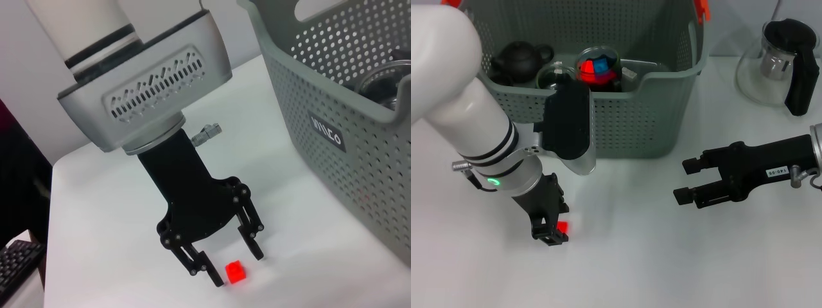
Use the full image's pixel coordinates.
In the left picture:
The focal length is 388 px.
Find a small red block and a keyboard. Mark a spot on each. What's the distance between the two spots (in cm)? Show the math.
Small red block: pixel (235, 271), depth ~ 37.0 cm
Keyboard: pixel (16, 259), depth ~ 87.1 cm
Difference across the image ~ 46.9 cm
Depth difference = 87.1 - 37.0 = 50.1 cm
Distance = sqrt(difference across the image**2 + depth difference**2) = sqrt(46.9**2 + 50.1**2) = 68.6 cm
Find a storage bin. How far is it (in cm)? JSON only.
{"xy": [359, 160], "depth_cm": 29.4}
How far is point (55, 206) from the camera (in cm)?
61.2
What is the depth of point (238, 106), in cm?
63.4
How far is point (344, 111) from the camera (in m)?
0.277
